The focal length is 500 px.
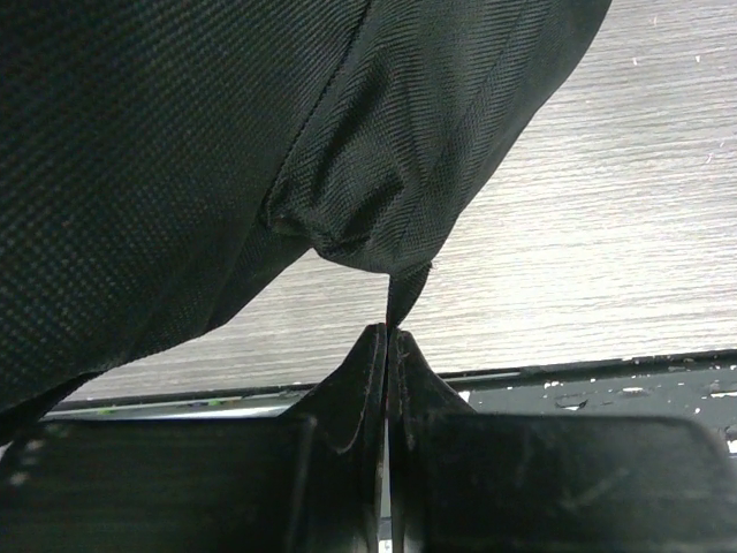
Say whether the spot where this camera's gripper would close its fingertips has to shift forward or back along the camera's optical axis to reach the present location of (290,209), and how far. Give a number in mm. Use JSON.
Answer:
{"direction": "back", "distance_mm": 26}

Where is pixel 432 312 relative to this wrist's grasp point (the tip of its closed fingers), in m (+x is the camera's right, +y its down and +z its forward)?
(0.036, 0.004, 0.158)

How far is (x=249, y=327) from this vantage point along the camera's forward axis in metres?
0.319

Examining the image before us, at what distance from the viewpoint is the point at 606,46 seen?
27.0 centimetres

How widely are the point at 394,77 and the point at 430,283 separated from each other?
184 mm

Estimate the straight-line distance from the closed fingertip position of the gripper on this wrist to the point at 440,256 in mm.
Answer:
158

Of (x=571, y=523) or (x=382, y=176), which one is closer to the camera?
(x=571, y=523)

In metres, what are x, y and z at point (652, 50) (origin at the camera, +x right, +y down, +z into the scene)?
(0.159, -0.127, 0.269)

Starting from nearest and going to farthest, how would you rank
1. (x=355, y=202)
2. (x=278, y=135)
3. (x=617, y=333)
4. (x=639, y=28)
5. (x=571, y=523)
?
(x=571, y=523) → (x=278, y=135) → (x=355, y=202) → (x=639, y=28) → (x=617, y=333)

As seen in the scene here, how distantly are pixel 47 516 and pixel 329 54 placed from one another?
0.107 m

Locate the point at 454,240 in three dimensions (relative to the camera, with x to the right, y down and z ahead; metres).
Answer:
(0.052, -0.022, 0.297)

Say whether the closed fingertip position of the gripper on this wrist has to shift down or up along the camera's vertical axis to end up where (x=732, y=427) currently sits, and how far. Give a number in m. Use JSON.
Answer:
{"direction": "down", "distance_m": 0.078}

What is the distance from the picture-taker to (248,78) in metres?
0.097

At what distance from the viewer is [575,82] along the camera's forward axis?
0.275 m

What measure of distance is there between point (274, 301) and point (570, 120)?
0.206m

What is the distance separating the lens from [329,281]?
1.012ft

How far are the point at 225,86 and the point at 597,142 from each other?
0.249 metres

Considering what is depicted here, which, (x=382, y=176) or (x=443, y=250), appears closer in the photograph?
(x=382, y=176)

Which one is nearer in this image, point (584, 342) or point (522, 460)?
point (522, 460)

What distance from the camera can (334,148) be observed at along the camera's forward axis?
12.6 centimetres

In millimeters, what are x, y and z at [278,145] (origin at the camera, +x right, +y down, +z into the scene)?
(-20, -29, 113)

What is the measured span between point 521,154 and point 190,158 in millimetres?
233

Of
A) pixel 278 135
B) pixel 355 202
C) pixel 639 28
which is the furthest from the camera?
pixel 639 28

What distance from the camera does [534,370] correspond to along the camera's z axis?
309mm

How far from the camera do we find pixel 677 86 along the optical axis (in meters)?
0.271

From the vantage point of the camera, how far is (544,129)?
0.923ft

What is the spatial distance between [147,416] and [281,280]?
129 mm
